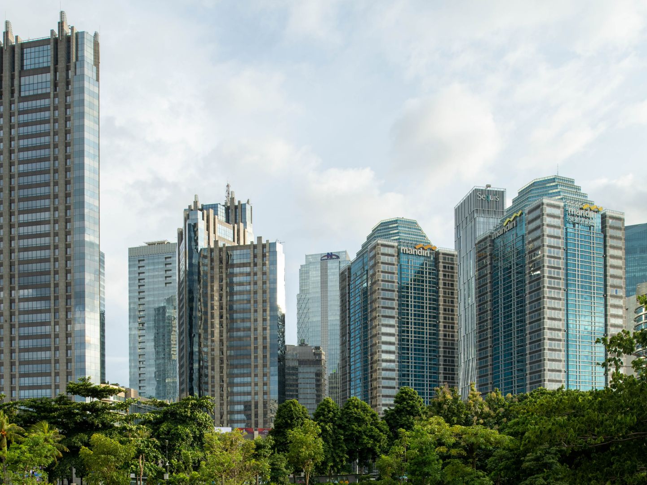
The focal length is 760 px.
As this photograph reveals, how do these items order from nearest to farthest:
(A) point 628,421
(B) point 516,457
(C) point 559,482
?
(A) point 628,421, (C) point 559,482, (B) point 516,457

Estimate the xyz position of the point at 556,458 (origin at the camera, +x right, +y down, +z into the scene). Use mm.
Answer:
(21012, 19537, 69744)

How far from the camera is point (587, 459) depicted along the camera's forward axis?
50775 millimetres

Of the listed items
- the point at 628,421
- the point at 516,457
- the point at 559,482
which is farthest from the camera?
the point at 516,457

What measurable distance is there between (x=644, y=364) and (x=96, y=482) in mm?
53736

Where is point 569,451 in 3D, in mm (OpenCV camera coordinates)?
(18435, 15690, 57978)

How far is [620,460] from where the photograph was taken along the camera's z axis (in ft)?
136

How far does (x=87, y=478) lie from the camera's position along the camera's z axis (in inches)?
3010

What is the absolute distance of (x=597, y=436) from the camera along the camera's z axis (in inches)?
1623

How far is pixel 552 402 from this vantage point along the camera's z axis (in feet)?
154

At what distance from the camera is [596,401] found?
42995 mm

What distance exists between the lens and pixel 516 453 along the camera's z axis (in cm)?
7459

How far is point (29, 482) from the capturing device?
222 feet

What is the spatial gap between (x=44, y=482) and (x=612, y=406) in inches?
2124

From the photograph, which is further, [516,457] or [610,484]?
[516,457]

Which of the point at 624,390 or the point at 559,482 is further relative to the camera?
the point at 559,482

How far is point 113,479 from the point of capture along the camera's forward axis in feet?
243

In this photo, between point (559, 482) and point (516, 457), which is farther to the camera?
point (516, 457)

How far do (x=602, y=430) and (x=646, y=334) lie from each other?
6.01 meters

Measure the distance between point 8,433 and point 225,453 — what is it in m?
21.6

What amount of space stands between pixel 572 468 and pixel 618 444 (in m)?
16.3

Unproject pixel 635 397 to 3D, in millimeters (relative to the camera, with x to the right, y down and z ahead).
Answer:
(16205, 8057, 40284)

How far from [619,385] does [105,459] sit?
51.2m
